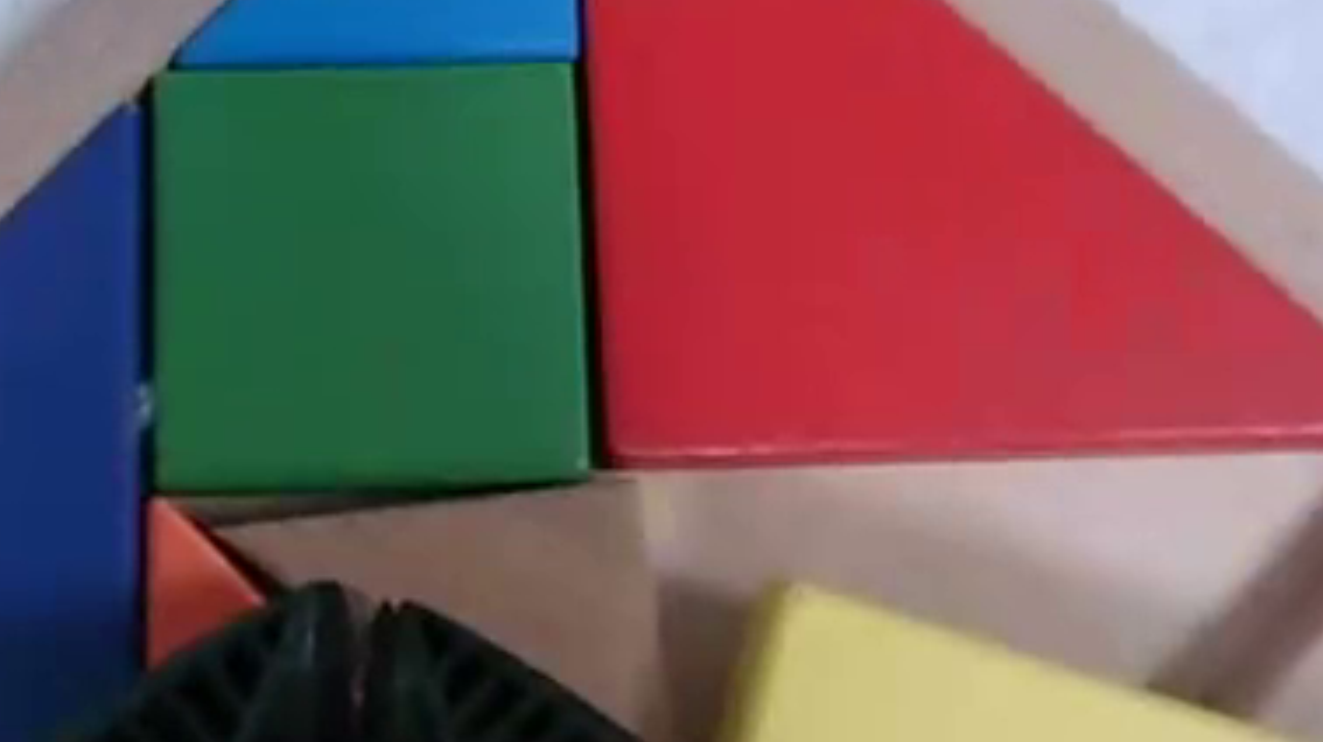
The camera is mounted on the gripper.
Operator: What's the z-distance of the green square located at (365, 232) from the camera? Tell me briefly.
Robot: The z-distance from the camera to the green square located at (365, 232) is 13.1cm.
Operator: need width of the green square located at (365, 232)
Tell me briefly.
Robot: For the green square located at (365, 232), the width is 3.5cm.
